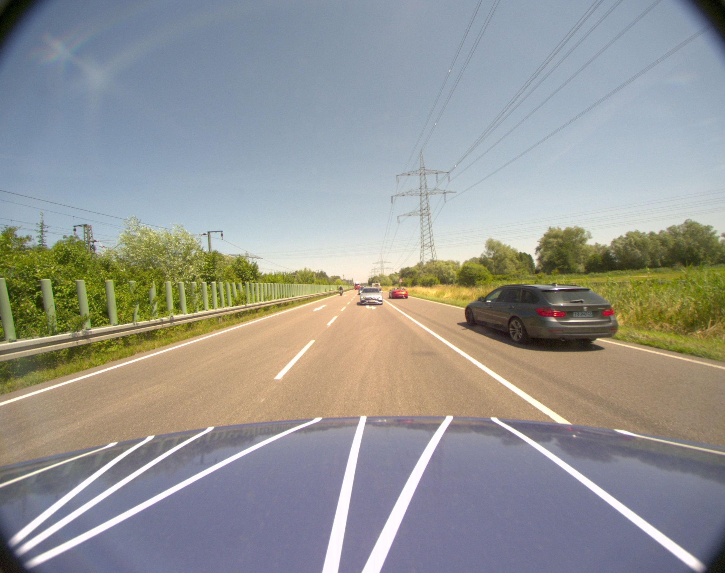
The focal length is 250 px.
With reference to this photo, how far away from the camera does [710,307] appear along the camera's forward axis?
6539 millimetres

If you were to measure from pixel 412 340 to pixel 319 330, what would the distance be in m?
3.91

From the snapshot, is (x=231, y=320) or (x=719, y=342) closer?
(x=719, y=342)

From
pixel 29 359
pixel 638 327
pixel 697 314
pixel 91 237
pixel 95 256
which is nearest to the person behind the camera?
pixel 638 327

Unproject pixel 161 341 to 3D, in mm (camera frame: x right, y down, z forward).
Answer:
(-6623, 1698, 8342)

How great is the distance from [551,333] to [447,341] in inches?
103

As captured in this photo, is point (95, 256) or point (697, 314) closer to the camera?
point (697, 314)

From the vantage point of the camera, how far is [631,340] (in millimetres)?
3994

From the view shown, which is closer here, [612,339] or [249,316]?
[612,339]

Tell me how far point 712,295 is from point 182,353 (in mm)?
13836

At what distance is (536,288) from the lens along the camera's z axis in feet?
43.7

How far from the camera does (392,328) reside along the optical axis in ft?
32.2

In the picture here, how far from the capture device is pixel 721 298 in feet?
20.1

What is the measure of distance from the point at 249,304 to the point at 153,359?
8.47m

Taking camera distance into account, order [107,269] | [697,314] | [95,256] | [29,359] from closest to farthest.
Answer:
[29,359]
[697,314]
[107,269]
[95,256]

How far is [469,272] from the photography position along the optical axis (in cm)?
3902

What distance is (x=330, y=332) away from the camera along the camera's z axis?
368 inches

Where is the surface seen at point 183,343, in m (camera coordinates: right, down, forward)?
(-5.91, 1.79, 8.34)

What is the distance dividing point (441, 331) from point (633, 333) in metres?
5.06

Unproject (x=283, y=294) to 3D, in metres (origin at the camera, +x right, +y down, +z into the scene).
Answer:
(-6.71, 0.45, 21.25)

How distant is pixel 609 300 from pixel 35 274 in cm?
1339

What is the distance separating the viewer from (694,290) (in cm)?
728

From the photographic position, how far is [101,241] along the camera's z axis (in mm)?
27182
